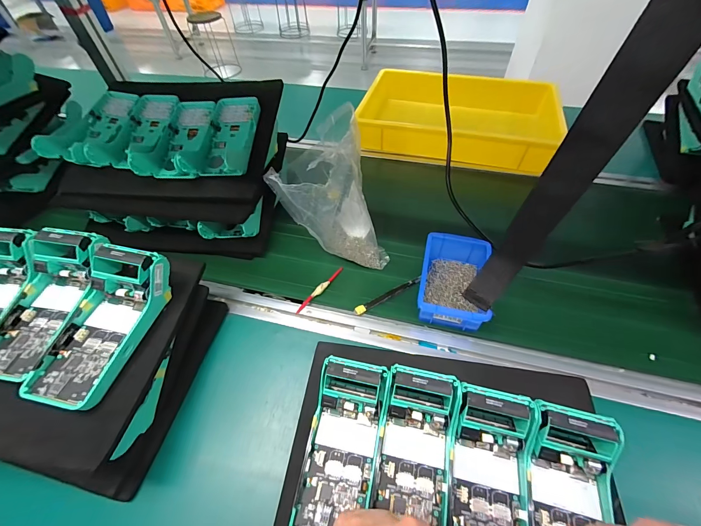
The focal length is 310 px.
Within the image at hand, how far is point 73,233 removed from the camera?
0.367m

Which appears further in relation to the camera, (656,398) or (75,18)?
(75,18)

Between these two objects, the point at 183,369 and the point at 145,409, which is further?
the point at 183,369

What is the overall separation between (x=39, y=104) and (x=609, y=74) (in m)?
0.913

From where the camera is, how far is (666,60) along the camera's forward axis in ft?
0.414

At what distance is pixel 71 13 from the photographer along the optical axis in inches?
24.93

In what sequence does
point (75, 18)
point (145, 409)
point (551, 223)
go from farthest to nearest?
point (75, 18)
point (145, 409)
point (551, 223)

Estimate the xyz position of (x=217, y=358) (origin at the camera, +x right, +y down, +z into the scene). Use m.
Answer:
(-0.186, 0.133, 0.430)

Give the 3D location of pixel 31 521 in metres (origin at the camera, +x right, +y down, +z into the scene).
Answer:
(-0.337, 0.273, 0.326)

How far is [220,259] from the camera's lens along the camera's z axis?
52.1 cm

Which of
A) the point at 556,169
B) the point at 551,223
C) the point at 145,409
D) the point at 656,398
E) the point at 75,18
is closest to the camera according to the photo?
the point at 556,169

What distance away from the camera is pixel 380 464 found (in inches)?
13.00

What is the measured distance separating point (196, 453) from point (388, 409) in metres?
0.238

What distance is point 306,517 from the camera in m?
0.310

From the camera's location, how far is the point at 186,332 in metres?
0.407

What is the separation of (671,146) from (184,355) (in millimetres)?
1011

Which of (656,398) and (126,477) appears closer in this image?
(126,477)

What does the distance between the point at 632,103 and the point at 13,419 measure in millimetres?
535

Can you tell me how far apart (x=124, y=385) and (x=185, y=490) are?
0.142 meters

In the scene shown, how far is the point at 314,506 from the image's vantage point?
315 millimetres

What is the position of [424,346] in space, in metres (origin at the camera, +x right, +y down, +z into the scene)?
(0.108, 0.121, 0.446)

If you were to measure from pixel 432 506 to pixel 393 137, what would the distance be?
2.145 ft

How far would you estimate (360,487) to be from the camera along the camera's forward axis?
32.4 cm
